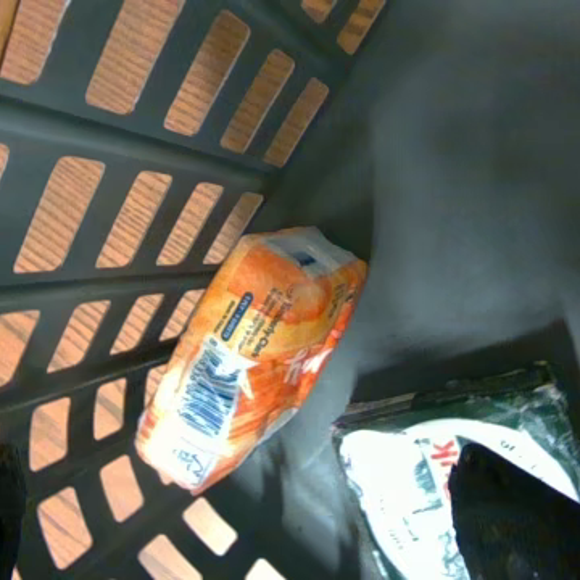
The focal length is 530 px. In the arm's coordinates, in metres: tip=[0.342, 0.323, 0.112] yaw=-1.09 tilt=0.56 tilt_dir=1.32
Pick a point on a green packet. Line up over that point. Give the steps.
Green packet: at (401, 434)
Where the gripper would land: (343, 367)
Offset right in the image: about 0.022 m
Offset up in the image: about -0.012 m
Image right, in the arm's axes = (cos(yaw), sin(yaw)) = (cos(-1.09), sin(-1.09)) = (0.462, -0.887)
Image up, in the arm's axes = (-sin(yaw), cos(yaw)) = (0.887, 0.462)
Move = offset right * image right + offset up * image up = 0.022 * (0.462, -0.887) + (-0.012) * (0.887, 0.462) = (0.000, -0.025) m
New position = tip + move = (0.342, 0.323) + (0.000, -0.025) = (0.342, 0.298) m
Distance to move = sqrt(0.000^2 + (-0.025)^2) = 0.025 m
Lined up before moving (within 0.02 m)? 0.025 >= 0.02, so no
